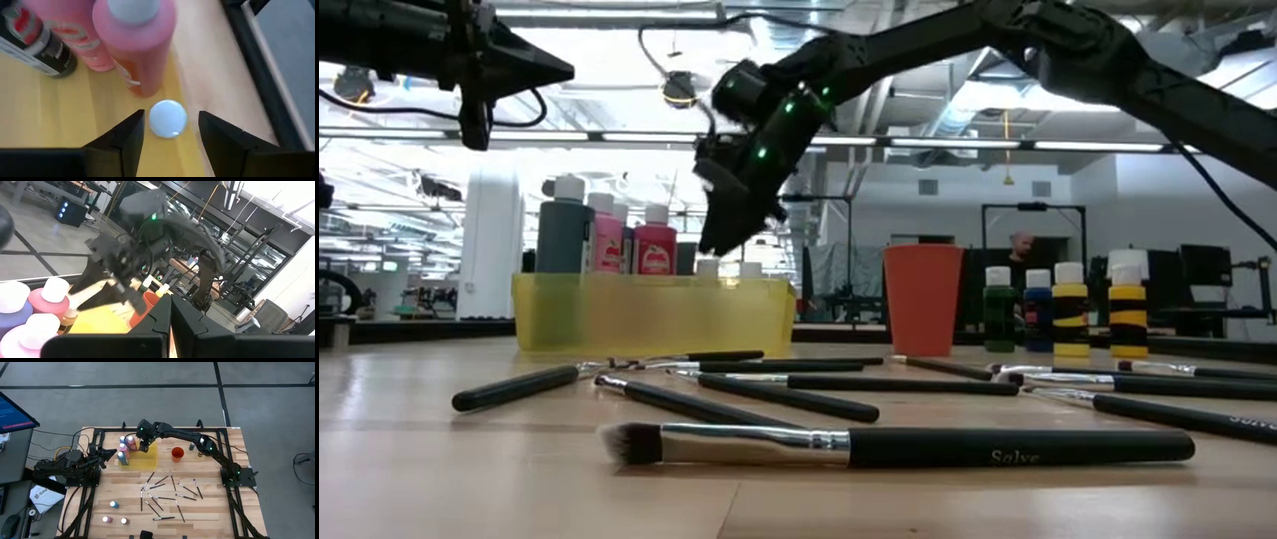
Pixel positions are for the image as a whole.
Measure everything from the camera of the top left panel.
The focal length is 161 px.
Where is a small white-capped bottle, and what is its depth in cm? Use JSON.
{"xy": [167, 118], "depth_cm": 11.4}
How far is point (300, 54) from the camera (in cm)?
127.8
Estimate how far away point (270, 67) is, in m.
0.227
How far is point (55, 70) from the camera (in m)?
0.197
